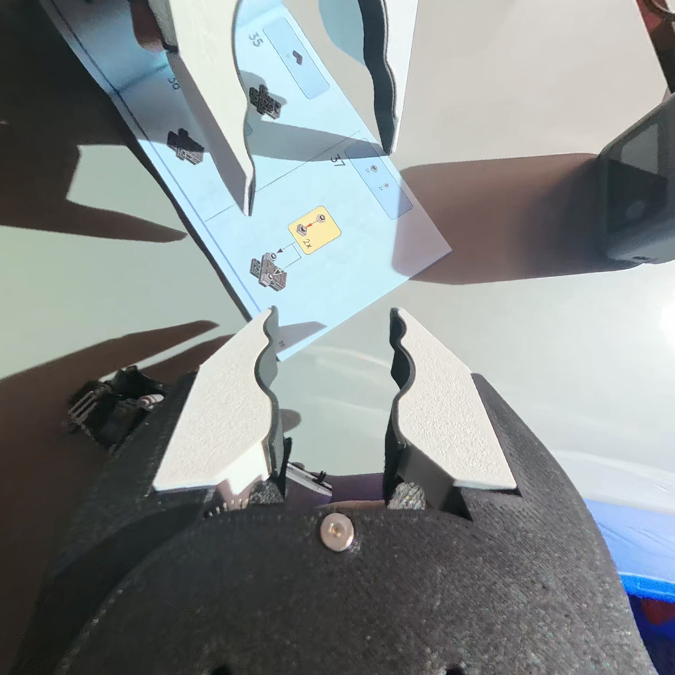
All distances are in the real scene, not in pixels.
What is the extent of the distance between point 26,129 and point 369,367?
0.834ft

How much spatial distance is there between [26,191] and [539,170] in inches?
12.57

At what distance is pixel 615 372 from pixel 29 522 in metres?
0.348

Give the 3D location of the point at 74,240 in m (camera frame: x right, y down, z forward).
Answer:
(-0.157, -0.057, 0.169)

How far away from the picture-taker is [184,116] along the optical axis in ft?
0.578

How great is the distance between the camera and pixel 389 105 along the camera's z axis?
149mm

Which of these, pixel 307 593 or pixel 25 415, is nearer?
pixel 307 593

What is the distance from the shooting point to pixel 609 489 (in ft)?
0.549

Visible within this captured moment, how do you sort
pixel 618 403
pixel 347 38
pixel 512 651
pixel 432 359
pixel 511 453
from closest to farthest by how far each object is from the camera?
pixel 512 651 < pixel 511 453 < pixel 432 359 < pixel 347 38 < pixel 618 403

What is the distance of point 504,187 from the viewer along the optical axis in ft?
0.598

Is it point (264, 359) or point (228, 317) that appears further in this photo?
point (228, 317)

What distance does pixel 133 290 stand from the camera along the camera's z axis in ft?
0.550

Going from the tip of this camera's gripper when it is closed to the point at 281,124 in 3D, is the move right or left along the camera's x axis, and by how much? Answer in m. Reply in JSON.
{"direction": "left", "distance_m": 0.034}

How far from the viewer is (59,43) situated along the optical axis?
179 millimetres

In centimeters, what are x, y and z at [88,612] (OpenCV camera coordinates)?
(-3.8, 4.2, 4.4)

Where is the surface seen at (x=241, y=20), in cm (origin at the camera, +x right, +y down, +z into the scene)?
(-6.0, -19.9, 17.8)

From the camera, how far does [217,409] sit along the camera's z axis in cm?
7.8

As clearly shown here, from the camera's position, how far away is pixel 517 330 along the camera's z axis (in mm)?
175

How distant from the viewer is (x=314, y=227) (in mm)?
175

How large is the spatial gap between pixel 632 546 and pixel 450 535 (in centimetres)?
18.7

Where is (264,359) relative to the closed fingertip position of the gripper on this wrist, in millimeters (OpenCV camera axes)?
(-24, 22, -53)

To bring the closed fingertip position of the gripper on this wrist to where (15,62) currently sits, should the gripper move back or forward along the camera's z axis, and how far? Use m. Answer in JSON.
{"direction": "forward", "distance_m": 0.024}

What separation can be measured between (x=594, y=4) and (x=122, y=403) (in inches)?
15.23

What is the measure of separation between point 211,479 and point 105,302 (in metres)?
0.159

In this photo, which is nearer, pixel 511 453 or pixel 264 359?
pixel 511 453

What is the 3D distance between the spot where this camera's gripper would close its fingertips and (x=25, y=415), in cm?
18.3

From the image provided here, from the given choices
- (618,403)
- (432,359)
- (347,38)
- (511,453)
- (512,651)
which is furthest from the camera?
(618,403)
